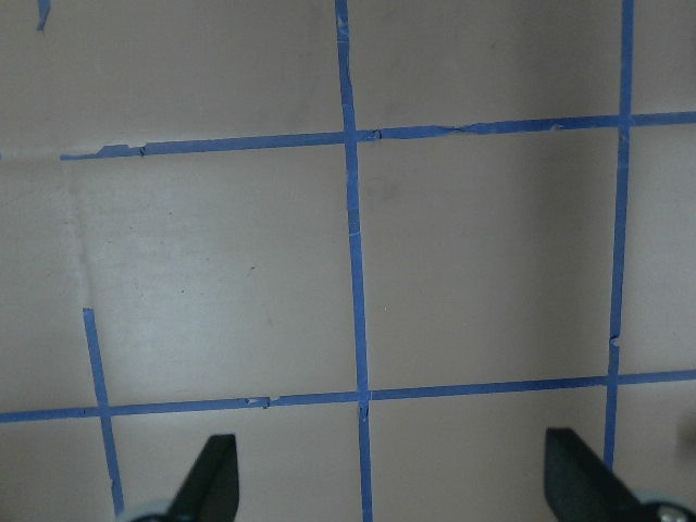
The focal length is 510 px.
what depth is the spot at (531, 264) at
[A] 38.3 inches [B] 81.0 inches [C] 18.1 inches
C
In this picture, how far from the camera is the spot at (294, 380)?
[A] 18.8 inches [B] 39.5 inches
A
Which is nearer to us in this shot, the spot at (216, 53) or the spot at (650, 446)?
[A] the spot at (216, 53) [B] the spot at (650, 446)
A
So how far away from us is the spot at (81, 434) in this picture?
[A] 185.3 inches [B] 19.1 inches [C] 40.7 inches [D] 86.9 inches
B
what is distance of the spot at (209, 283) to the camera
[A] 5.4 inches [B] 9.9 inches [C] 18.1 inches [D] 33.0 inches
C
